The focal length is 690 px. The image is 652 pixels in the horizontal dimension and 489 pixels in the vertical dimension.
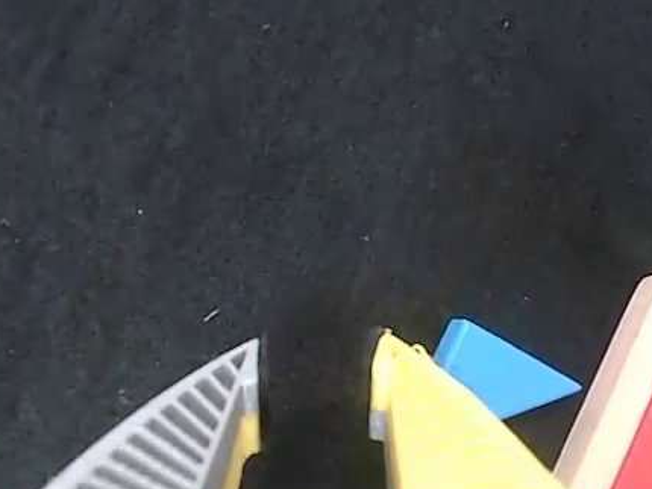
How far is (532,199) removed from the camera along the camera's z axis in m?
0.170

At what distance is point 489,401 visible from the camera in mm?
160

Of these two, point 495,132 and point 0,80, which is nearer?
point 0,80

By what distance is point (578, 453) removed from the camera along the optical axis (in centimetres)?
16.1

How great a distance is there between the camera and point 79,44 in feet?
0.492

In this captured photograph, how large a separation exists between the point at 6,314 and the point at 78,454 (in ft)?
0.109

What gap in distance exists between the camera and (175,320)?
0.150 m

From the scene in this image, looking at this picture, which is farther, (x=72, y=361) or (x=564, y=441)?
(x=564, y=441)

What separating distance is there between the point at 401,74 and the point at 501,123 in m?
0.027

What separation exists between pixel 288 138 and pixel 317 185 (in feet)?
0.041

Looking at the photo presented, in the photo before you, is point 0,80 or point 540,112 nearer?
point 0,80

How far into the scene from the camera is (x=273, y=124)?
6.21 inches

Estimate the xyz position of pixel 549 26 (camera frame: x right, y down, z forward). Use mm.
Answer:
(55, -54, 174)

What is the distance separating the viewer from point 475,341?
0.160 m

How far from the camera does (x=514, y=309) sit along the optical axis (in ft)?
0.546

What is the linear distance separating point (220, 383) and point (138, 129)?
6.3 centimetres

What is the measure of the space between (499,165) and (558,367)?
0.050 metres

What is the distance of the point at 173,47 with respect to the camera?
0.507 ft

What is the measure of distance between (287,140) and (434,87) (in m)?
0.038

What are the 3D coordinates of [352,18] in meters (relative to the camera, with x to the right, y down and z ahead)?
(0.006, -0.053, 0.164)

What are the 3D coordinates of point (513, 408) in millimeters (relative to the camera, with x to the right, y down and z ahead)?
(44, 38, 162)
